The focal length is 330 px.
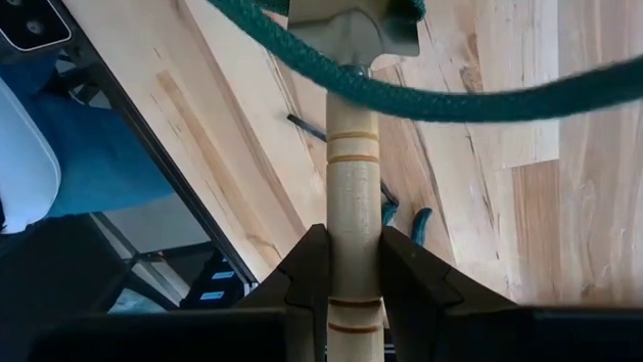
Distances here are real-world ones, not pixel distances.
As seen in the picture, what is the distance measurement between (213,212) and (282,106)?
0.499ft

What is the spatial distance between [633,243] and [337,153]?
32.8cm

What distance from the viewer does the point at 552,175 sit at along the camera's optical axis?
0.258 metres

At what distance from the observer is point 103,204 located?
69.3 cm

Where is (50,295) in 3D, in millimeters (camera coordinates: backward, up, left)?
(-1717, -594, 1412)

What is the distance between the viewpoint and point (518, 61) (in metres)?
0.215

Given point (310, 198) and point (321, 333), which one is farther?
point (310, 198)

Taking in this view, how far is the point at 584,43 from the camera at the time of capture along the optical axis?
202mm

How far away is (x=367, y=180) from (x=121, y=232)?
2.135 metres

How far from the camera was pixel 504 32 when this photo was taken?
0.679ft

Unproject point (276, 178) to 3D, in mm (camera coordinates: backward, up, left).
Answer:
(-308, 2, 42)

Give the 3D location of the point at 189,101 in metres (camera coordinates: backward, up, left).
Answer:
(-0.279, 0.067, 0.111)

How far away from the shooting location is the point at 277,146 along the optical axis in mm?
287

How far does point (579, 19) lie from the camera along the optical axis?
0.196 meters

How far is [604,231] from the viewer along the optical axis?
27.8 cm

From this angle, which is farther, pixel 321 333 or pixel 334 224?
pixel 334 224

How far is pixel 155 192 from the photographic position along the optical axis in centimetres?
73.2

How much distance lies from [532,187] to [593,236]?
81 millimetres

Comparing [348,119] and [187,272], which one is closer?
[348,119]

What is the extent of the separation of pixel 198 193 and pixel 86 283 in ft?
6.640

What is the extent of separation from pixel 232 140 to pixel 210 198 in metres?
0.081

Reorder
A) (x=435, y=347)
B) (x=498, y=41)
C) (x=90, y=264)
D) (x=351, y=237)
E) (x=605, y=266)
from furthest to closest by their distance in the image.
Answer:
(x=90, y=264)
(x=605, y=266)
(x=498, y=41)
(x=351, y=237)
(x=435, y=347)

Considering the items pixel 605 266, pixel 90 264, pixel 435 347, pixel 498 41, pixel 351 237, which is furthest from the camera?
pixel 90 264
